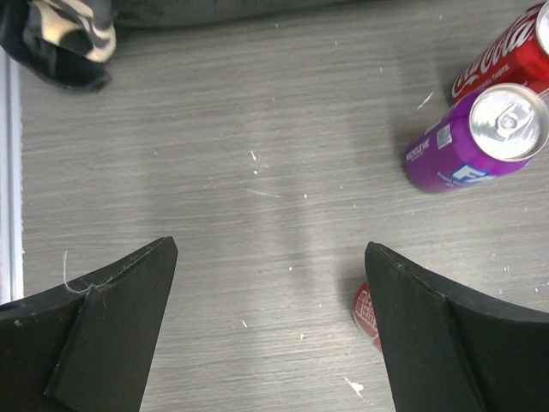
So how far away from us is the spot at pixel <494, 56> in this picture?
10.5 in

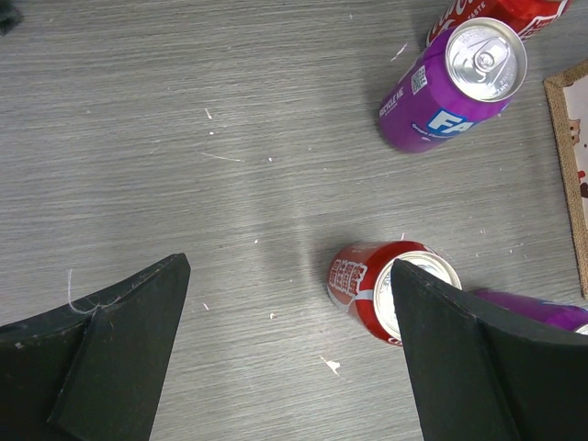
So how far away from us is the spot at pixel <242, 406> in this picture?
11.9 in

